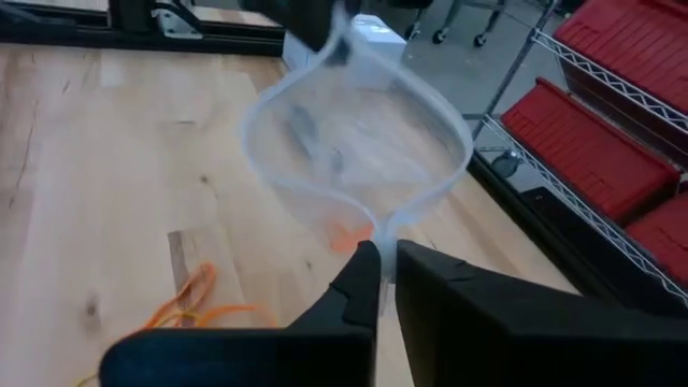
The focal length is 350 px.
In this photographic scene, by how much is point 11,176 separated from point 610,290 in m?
0.545

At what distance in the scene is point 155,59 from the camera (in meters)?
0.462

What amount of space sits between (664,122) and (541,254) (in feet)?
2.891

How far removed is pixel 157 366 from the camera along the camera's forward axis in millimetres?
37

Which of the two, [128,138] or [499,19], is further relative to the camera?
[499,19]

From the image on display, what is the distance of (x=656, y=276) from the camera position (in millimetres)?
957

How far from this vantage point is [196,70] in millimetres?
468

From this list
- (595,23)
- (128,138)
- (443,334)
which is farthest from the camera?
(595,23)

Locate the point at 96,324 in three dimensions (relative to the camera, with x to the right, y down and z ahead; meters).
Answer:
(-0.160, 0.082, 0.220)

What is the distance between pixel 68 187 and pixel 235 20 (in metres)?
0.416

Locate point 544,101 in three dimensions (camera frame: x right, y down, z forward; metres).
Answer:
(0.731, -0.350, 1.275)

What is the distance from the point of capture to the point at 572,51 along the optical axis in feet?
3.576

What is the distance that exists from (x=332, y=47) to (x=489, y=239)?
0.296m

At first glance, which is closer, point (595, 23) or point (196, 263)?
point (196, 263)

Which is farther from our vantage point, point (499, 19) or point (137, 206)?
point (499, 19)

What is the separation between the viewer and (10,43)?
1.339 ft

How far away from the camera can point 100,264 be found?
0.247m

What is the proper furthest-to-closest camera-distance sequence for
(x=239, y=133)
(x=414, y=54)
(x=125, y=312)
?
(x=414, y=54), (x=239, y=133), (x=125, y=312)

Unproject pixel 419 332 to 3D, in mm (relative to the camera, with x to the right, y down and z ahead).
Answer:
(17, 32, 81)

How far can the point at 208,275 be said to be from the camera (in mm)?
262

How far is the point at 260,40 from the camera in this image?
0.542 metres

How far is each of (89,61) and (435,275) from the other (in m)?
0.515

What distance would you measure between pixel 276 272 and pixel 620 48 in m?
1.226
